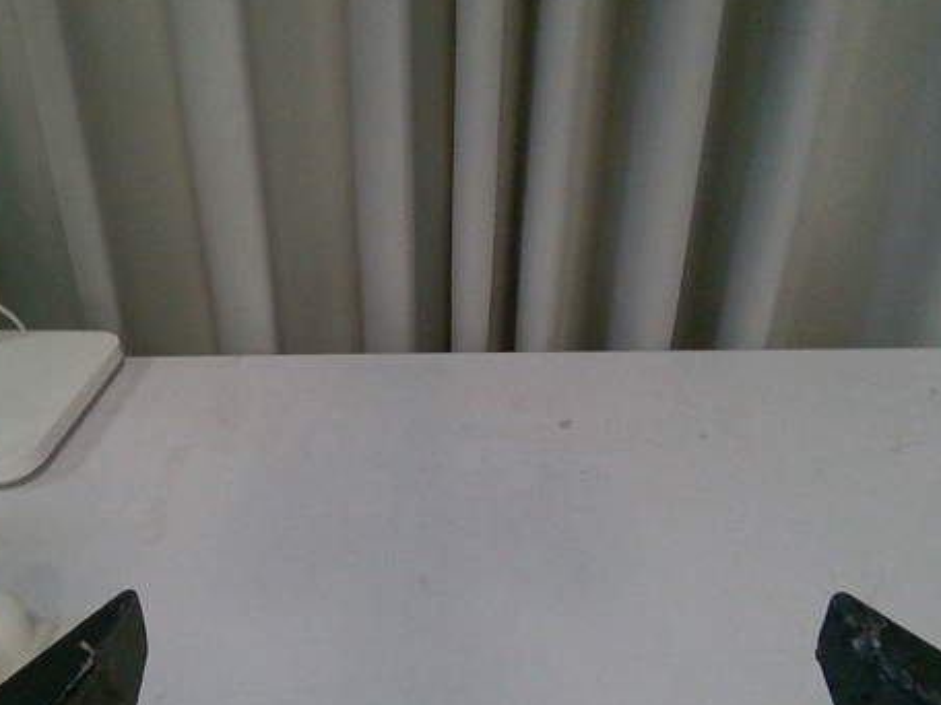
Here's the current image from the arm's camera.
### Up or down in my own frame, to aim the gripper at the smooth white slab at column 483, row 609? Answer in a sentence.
It's down in the gripper's frame.

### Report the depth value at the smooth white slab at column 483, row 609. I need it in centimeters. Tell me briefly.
Estimated at 34.1 centimetres.

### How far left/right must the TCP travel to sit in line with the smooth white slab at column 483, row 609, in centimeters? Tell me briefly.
Probably 2.7 centimetres right.

